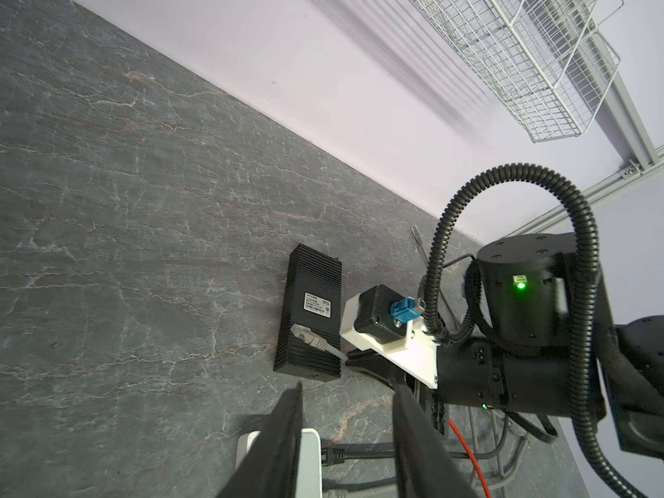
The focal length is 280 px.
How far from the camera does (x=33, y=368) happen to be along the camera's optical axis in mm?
198

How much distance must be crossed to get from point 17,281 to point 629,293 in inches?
39.47

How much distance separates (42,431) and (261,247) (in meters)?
0.222

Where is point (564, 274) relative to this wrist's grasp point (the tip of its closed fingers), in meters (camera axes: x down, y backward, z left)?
(-0.034, -0.077, -0.144)

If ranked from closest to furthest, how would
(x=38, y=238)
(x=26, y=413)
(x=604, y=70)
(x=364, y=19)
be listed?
(x=26, y=413) < (x=38, y=238) < (x=364, y=19) < (x=604, y=70)

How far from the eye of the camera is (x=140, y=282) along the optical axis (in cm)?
25.9

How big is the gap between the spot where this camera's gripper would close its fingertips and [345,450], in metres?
0.249

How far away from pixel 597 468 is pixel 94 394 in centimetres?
34.5

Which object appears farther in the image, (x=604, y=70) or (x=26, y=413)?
(x=604, y=70)

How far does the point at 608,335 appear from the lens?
17.1cm

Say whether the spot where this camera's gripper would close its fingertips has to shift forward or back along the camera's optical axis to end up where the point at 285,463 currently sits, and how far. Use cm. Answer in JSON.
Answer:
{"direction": "back", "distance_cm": 2.3}

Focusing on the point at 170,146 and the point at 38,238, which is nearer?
the point at 38,238

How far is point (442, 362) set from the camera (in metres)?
0.236

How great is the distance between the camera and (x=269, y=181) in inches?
16.41

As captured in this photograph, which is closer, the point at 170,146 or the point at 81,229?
the point at 81,229

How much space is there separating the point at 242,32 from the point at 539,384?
530 millimetres

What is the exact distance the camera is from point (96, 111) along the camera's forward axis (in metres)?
0.310

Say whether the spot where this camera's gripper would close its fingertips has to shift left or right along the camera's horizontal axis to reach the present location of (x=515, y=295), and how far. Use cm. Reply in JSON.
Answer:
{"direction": "right", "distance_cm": 12.1}

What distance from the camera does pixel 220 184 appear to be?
36.2cm

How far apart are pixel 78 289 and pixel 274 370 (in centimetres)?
17.7

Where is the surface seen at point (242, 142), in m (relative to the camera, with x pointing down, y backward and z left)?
(-0.149, -0.422, 0.133)

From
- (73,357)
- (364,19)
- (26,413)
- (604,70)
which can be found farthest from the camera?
(604,70)

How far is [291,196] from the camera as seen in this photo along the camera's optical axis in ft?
1.406

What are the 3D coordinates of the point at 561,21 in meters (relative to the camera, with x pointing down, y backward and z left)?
(-0.314, -0.396, -0.339)

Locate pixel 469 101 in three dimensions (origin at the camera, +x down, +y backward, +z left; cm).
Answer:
(-26.3, -52.2, -26.3)

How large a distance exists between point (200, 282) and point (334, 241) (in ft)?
0.680

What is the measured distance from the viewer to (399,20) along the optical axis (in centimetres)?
42.0
